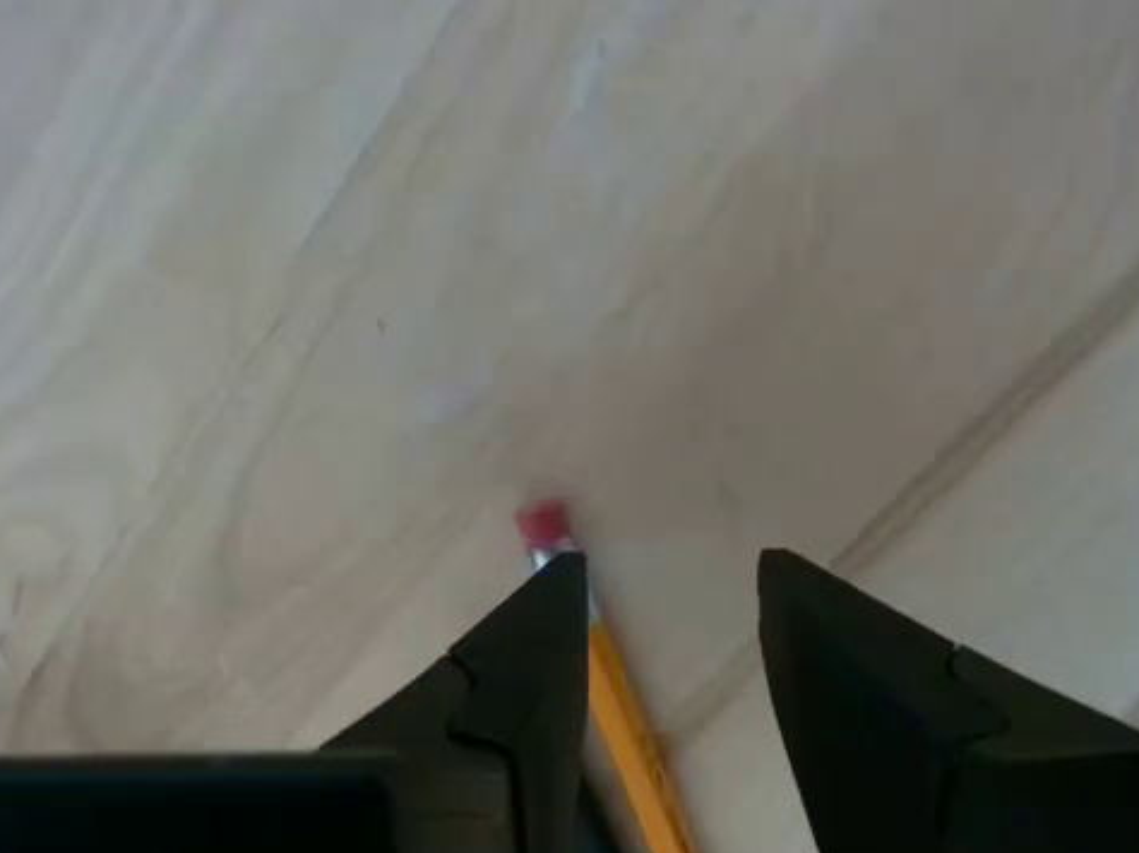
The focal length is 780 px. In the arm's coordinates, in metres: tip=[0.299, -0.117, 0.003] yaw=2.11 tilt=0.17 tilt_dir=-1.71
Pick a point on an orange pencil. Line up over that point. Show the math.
Orange pencil: at (625, 724)
Where the gripper would land: (671, 540)
Error right in the picture ≈ -0.007 m
Error up in the picture ≈ -0.031 m
Picture right, in the arm's axes = (cos(yaw), sin(yaw)) = (cos(2.11), sin(2.11)) = (-0.513, 0.858)
Picture up, in the arm's axes = (-sin(yaw), cos(yaw)) = (-0.858, -0.513)
Move = error right × picture right + error up × picture up = -0.007 × (-0.513, 0.858) + (-0.031) × (-0.858, -0.513) = (0.030, 0.010) m
Goal = tip + move = (0.299, -0.117) + (0.030, 0.010) = (0.329, -0.107) m
Length of the move = √(0.030² + 0.010²) = 0.032 m
Already lined up (within 0.02 m)? 0.032 ≥ 0.02, so no
